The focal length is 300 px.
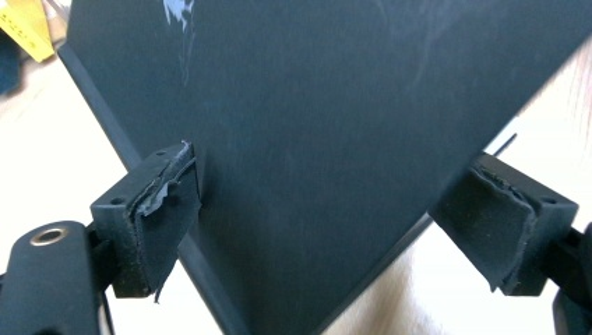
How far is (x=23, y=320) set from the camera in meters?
0.045

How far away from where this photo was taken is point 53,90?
21.7cm

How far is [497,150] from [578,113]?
4.9cm

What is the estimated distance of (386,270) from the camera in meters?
0.128

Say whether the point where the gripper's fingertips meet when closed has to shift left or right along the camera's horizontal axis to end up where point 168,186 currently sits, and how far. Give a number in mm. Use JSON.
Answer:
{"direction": "left", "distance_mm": 43}

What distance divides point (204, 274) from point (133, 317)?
5.0 cm

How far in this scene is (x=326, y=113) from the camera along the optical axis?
77 mm

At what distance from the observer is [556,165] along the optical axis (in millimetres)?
141

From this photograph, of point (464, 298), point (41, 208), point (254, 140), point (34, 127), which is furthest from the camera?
point (34, 127)

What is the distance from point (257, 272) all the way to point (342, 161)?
4.8 centimetres

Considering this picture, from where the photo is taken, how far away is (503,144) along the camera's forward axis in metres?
0.150

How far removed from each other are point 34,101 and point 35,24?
6.1cm

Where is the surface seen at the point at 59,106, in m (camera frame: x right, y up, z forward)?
(-0.163, 0.042, 0.207)

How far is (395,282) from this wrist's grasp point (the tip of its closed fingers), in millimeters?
57

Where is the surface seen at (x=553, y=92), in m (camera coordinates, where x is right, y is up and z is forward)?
(0.139, 0.040, 0.162)

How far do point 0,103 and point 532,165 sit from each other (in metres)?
0.337

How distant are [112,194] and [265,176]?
0.040m

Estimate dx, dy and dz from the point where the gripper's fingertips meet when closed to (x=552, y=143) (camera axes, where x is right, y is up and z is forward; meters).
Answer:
(0.116, 0.014, 0.035)

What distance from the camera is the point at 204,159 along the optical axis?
10.7 centimetres

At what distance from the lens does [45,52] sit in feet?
0.741

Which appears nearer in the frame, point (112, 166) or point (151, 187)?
point (151, 187)

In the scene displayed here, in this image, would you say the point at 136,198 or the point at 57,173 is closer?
the point at 136,198

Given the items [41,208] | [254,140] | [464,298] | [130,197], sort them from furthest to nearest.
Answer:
[41,208], [464,298], [254,140], [130,197]

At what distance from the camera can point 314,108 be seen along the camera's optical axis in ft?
0.258

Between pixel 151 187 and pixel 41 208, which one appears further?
pixel 41 208

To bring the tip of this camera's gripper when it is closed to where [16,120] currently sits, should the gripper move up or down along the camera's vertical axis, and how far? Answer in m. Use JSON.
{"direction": "up", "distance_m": 0.034}

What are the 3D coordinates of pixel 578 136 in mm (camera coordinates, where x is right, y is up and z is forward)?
(139, 16, 147)
